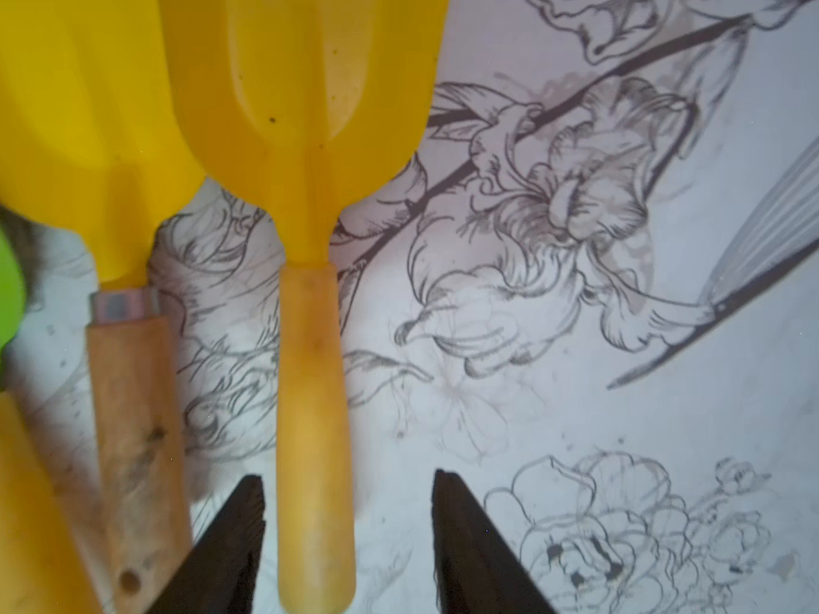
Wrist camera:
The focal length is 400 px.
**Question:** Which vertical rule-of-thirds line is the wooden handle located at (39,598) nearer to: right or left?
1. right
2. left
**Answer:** 2

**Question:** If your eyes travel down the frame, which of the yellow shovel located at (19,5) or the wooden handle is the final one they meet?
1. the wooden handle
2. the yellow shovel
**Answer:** 1

